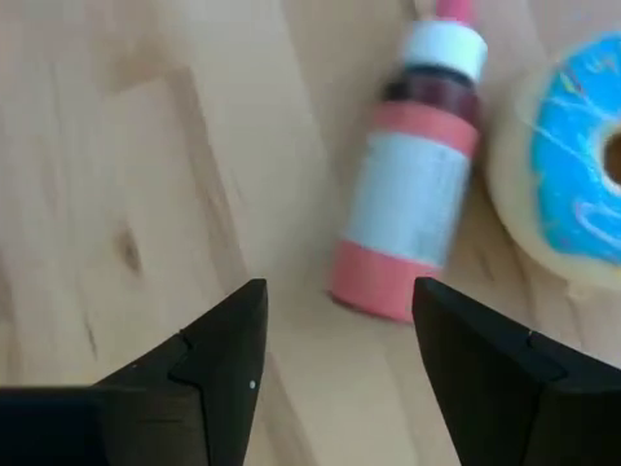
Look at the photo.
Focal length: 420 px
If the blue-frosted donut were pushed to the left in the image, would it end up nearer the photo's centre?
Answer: Yes.
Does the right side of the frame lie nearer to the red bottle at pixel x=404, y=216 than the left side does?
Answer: Yes.
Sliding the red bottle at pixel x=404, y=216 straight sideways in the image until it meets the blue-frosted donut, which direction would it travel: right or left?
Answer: Right.
